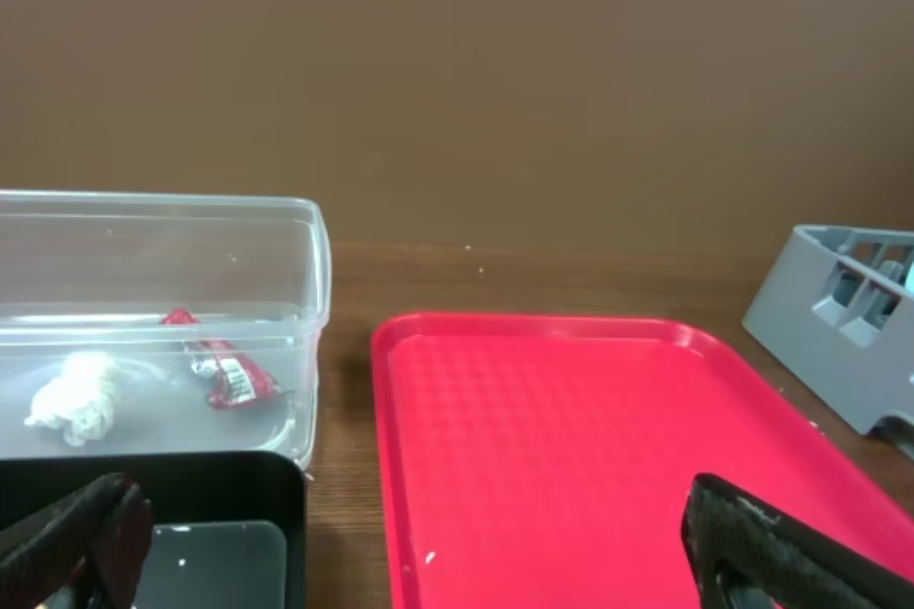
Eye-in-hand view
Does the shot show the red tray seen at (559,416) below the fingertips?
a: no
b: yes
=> a
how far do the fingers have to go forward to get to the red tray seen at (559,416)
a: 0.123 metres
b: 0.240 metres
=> b
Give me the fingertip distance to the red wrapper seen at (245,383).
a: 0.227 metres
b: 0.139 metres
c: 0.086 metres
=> a
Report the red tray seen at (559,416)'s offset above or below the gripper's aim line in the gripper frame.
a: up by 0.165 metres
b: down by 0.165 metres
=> b
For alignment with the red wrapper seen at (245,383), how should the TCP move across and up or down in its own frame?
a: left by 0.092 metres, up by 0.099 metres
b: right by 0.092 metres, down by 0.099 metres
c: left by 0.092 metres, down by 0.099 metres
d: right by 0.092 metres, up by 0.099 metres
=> c
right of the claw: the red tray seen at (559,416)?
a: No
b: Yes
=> b
